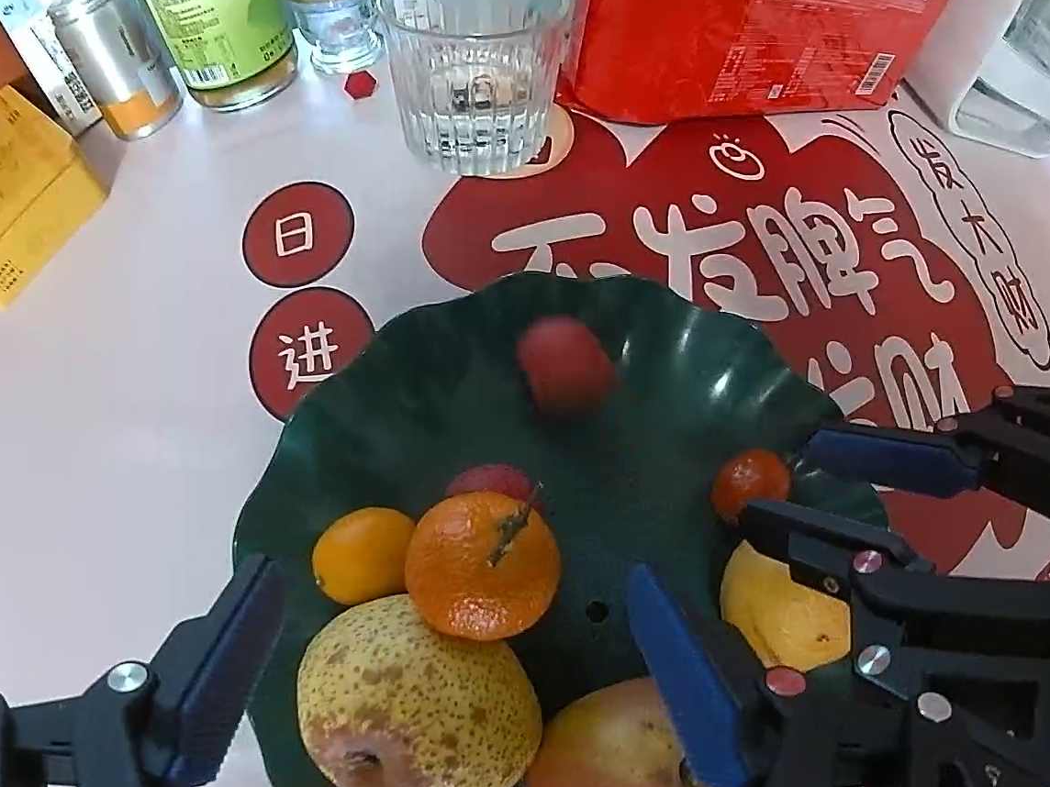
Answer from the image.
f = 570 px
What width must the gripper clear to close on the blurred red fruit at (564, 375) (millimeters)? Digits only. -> 30
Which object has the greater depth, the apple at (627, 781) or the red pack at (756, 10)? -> red pack
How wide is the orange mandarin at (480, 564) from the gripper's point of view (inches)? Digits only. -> 1.6
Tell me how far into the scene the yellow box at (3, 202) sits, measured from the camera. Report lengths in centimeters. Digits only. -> 21.9
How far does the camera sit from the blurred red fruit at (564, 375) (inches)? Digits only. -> 7.4
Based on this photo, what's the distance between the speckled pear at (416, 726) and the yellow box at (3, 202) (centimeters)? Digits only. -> 32.0
